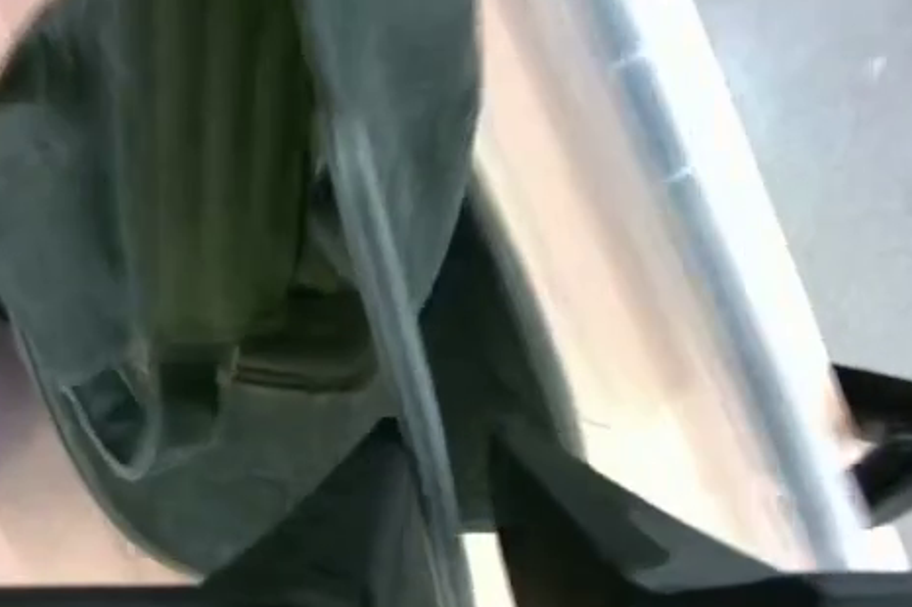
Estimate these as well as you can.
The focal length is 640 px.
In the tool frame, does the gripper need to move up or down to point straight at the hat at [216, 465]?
down
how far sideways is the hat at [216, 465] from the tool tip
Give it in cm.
5.8 cm to the left
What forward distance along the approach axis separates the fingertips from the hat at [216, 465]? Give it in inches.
2.0 in
